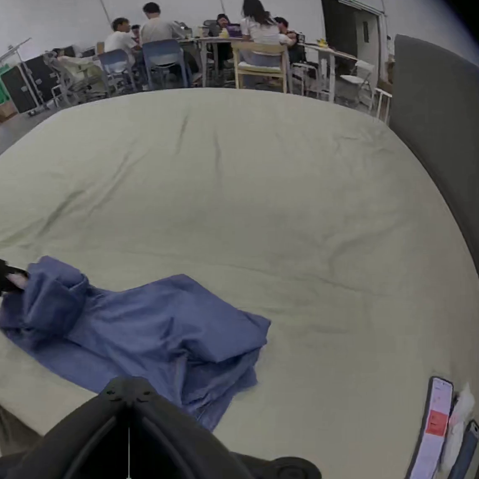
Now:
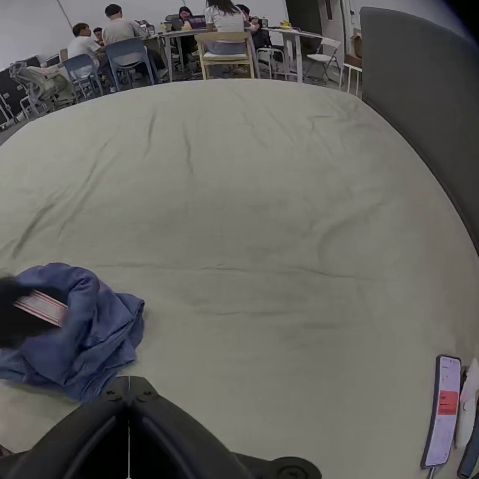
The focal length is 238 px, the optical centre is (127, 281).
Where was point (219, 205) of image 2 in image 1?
[242, 209]
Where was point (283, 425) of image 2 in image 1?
[282, 418]
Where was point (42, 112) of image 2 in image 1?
[73, 102]
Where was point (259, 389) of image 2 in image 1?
[262, 382]
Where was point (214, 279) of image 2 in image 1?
[230, 275]
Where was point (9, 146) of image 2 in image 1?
[40, 131]
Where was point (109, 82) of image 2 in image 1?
[142, 80]
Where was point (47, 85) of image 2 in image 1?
[78, 77]
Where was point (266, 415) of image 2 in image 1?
[267, 407]
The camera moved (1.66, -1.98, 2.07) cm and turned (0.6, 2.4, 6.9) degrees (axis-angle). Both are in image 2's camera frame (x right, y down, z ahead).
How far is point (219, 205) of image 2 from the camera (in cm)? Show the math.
In image 1: (242, 209)
Lens distortion: too large to triangulate
Depth by eye ~ 38.9 cm
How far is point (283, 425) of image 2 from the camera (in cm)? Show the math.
In image 1: (282, 418)
Lens distortion: too large to triangulate
Depth by eye ~ 19.7 cm
